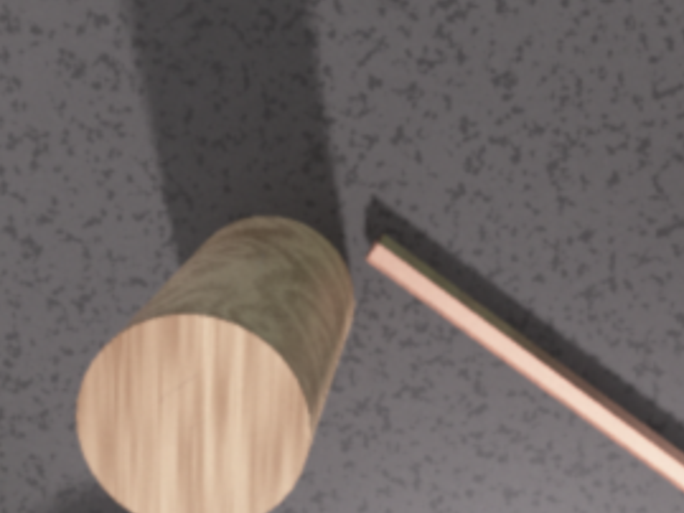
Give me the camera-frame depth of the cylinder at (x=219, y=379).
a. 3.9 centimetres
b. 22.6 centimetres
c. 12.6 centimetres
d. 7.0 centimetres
c
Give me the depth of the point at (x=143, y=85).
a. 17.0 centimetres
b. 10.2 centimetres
a
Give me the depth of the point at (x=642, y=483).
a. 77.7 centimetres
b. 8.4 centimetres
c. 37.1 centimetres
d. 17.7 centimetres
d
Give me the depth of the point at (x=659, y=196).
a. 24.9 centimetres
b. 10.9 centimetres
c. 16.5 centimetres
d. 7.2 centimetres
c
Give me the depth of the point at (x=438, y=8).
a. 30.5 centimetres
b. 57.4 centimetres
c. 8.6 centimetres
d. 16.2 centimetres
d
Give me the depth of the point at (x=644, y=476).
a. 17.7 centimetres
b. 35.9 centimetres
a
